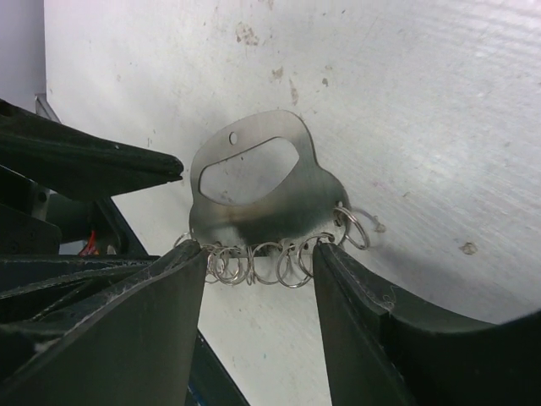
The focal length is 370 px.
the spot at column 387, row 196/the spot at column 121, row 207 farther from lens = The spot at column 121, row 207
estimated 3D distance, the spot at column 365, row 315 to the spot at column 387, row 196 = 90 millimeters
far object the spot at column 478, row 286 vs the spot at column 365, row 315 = The spot at column 478, row 286
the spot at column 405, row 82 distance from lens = 143 millimeters
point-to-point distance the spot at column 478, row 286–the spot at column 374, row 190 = 54 millimeters
